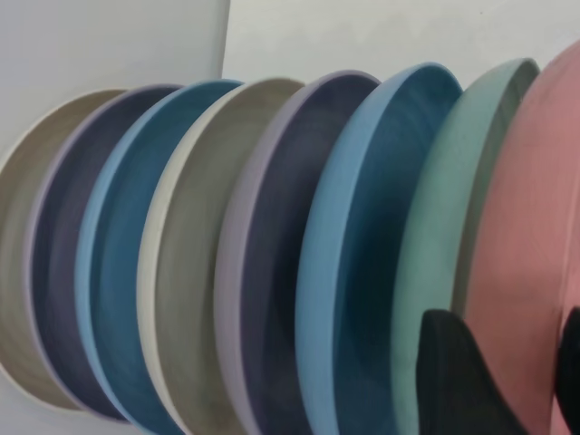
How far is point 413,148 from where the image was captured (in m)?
0.216

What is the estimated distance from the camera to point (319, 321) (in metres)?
0.185

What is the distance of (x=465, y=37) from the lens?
36.6 centimetres

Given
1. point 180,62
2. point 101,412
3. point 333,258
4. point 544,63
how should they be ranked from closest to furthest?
point 333,258
point 101,412
point 544,63
point 180,62

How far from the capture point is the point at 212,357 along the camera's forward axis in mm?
236

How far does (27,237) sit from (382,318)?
159 millimetres

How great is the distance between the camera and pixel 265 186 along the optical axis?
0.675ft

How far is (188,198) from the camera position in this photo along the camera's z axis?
228 mm

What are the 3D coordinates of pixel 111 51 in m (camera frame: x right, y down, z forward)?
(-0.113, -0.106, 0.342)

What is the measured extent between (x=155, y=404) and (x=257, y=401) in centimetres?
6.6

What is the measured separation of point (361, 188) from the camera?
0.623 feet

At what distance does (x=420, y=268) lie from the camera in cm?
17.8

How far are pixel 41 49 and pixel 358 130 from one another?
0.647 feet

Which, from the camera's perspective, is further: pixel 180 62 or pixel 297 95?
pixel 180 62

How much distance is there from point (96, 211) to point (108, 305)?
0.039m

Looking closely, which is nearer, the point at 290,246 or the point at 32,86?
the point at 290,246

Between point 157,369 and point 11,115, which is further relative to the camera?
point 11,115

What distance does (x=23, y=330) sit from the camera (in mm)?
273

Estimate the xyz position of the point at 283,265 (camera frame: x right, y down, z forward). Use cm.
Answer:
(-0.5, 1.6, 21.2)

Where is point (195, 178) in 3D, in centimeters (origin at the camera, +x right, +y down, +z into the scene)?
(-4.2, -1.9, 23.1)

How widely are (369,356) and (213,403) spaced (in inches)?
3.10

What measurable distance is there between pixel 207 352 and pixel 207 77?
257mm

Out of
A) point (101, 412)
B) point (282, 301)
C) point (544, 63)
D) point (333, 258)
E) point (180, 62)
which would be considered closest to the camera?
point (333, 258)
